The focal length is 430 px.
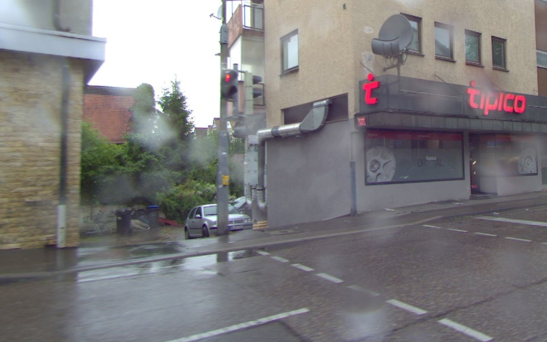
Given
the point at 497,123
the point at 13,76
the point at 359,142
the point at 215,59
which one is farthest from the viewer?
the point at 497,123

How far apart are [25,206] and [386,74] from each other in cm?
804

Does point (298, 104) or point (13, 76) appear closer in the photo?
point (13, 76)

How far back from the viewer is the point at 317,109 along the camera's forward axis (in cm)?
1246

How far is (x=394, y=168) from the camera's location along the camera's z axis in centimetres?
1189

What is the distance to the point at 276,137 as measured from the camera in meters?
15.1

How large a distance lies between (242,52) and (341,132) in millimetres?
5778

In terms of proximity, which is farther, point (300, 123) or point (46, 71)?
point (300, 123)

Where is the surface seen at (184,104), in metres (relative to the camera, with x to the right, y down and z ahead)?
(-7.33, -5.39, 37.04)

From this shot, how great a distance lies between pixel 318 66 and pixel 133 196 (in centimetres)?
1535

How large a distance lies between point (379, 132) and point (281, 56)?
16.3 feet

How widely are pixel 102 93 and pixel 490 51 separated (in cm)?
3750

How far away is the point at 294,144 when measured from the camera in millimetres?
14155

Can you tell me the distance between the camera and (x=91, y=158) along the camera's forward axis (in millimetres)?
23969

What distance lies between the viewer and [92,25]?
797cm

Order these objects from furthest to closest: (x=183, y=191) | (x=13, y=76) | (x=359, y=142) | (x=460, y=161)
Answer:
(x=183, y=191)
(x=460, y=161)
(x=359, y=142)
(x=13, y=76)

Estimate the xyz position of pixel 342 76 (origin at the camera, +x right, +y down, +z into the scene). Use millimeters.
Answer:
(1930, -2495, 11574)

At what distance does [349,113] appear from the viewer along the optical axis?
1142cm

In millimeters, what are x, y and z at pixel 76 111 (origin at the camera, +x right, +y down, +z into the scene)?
(-3470, -1043, 8177)

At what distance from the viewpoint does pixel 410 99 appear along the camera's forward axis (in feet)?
35.7

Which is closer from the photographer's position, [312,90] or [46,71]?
[46,71]

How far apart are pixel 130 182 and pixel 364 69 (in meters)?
15.9

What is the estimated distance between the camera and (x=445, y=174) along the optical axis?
1308cm
